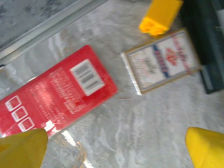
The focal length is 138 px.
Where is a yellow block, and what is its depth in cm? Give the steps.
Location: (159, 15)
Opposite edges: (148, 9), (173, 22)
Size in pixels = √((173 − 148)² + (22 − 9)²) = 28 px
Real size ≈ 3.3 cm
Distance = focal length × real size ÷ size in pixels = 138 × 3.3 ÷ 28 = 16.3 cm
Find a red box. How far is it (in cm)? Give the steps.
Location: (59, 92)
Opposite edges: (2, 134), (104, 67)
Size in pixels = √((104 − 2)² + (134 − 67)²) = 122 px
Real size ≈ 16.2 cm
Distance = focal length × real size ÷ size in pixels = 138 × 16.2 ÷ 122 = 18.3 cm
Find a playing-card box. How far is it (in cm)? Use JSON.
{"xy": [162, 61], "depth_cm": 17.9}
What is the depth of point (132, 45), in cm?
19.3
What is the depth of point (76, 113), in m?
0.181
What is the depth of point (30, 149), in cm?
7.7
